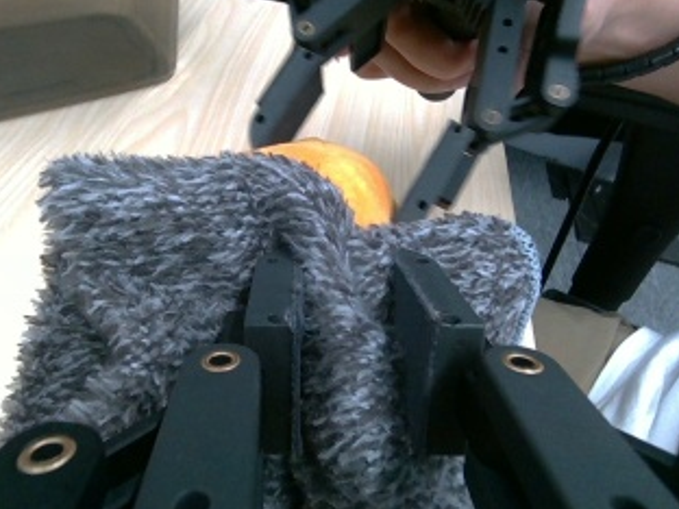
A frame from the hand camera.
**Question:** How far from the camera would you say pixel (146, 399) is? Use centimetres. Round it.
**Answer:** 8

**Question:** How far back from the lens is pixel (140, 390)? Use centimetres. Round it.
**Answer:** 8

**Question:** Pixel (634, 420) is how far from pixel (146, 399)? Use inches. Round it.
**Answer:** 13

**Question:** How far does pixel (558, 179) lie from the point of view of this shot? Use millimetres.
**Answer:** 1476

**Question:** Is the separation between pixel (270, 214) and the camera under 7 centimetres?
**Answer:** nope

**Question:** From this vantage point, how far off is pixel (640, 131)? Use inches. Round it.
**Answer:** 15

